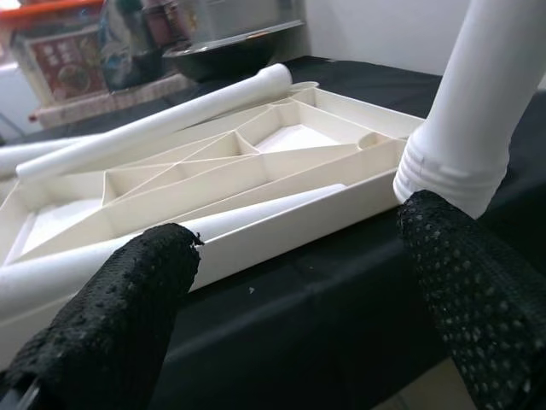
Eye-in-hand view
Which sits closer to the camera, the point at (492, 144) or the point at (251, 389), in this frame?
the point at (492, 144)
What's the distance to the point at (141, 363) from the camera position?
approx. 2.6 inches
Give me the direct distance from the point at (251, 389) to the point at (492, 144).
approx. 7.1 inches
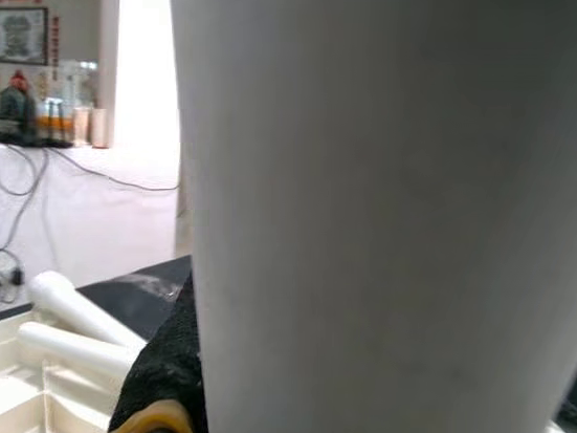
What's the distance to the point at (319, 398) from the camera position?
approx. 2.4 inches
Give me the direct distance from the point at (288, 419) to the point at (525, 413).
approx. 1.3 inches
